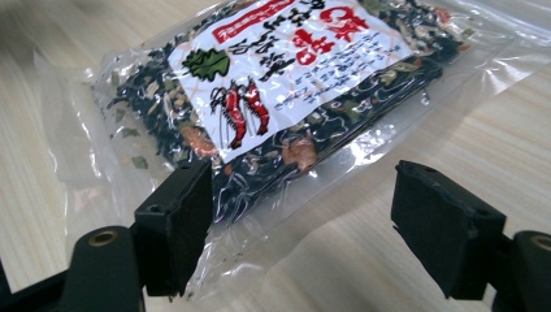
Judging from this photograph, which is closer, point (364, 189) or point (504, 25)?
point (364, 189)

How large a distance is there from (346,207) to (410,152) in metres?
0.043

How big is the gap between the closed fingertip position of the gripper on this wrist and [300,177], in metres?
0.031

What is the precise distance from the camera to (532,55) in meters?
0.152

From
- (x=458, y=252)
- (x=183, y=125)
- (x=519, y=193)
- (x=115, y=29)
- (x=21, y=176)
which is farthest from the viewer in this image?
(x=115, y=29)

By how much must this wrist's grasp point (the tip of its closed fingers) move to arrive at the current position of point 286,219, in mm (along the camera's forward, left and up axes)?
(26, 3, -24)

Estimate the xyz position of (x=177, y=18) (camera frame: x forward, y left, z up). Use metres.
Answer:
(0.240, 0.083, 0.117)

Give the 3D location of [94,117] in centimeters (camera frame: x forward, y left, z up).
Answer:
(20.2, 13.0, 2.7)

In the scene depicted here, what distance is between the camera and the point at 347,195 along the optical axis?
13.8cm

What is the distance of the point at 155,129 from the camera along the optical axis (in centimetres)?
16.9

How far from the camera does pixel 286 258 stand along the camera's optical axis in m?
0.130

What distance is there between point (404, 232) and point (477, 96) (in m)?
0.105

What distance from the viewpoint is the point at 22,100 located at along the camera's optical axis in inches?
9.09

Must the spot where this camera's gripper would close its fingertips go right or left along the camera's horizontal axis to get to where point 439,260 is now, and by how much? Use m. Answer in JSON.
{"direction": "right", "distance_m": 0.034}

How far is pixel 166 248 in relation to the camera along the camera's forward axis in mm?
65

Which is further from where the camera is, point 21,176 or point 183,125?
point 21,176

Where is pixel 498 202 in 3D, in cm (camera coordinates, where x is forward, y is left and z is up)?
(12.3, -9.8, -2.0)

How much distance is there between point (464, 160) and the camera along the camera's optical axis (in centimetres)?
13.4

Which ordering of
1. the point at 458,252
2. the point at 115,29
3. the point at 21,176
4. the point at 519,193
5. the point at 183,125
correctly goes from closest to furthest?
the point at 458,252 → the point at 519,193 → the point at 183,125 → the point at 21,176 → the point at 115,29

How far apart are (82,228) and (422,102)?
199 mm

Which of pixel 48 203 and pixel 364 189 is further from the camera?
pixel 48 203

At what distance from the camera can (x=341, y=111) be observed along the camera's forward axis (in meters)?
0.143

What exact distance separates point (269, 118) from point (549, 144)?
0.131 metres

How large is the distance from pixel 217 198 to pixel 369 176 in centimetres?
7.6

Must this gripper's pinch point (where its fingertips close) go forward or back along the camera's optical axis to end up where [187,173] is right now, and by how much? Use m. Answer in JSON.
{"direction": "back", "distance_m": 0.028}

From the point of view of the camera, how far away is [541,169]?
0.410 ft

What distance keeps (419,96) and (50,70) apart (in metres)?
0.291
